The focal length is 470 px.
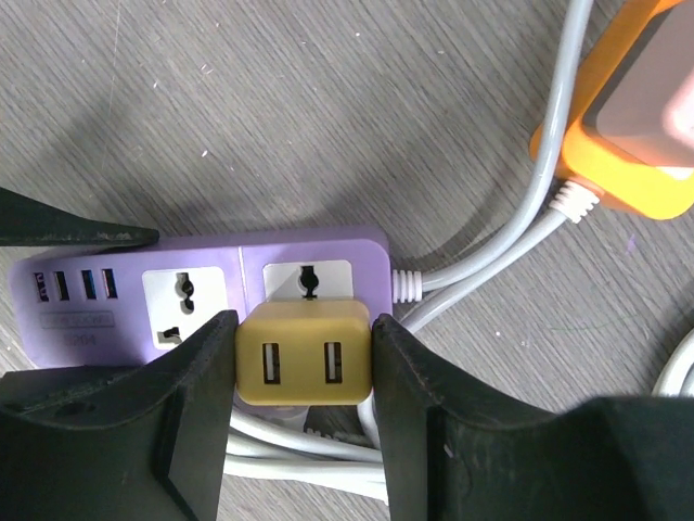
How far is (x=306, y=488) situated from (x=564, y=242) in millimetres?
168

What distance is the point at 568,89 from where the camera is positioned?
15.8 centimetres

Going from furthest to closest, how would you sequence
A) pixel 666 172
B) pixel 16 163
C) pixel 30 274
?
pixel 16 163 > pixel 30 274 > pixel 666 172

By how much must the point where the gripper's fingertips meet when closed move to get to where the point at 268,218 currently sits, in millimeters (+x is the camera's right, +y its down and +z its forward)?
(-20, -38, 53)

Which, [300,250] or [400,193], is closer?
[300,250]

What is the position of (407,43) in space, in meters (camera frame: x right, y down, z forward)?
(0.023, -0.083, 0.182)

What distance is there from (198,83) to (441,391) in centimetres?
16.2

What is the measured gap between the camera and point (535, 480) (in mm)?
46

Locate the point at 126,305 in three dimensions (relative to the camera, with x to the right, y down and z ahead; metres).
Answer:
(-0.089, 0.018, 0.182)

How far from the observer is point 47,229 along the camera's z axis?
0.145 meters

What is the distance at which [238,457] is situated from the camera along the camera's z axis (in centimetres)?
18.9

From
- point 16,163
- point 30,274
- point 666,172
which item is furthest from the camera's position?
point 16,163

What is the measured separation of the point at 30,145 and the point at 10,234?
0.091 m

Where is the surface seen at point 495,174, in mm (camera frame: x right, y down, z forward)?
(59, -34, 192)

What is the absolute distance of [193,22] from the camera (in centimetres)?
18.4

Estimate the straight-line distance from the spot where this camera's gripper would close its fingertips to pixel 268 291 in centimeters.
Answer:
3.2

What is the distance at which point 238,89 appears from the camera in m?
0.189

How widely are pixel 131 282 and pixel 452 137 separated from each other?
5.49 inches

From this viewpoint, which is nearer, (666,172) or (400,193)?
(666,172)

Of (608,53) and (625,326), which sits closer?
(608,53)

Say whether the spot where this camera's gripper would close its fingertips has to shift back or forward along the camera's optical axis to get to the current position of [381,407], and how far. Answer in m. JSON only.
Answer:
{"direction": "back", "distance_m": 0.028}

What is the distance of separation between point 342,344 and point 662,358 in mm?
156

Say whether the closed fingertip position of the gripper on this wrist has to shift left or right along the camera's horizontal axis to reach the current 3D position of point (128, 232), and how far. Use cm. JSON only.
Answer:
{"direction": "left", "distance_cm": 7.1}

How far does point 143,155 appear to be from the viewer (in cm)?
19.8

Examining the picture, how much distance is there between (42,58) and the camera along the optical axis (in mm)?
190

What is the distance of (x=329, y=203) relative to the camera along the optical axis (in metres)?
0.198

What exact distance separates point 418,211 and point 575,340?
8.8 cm
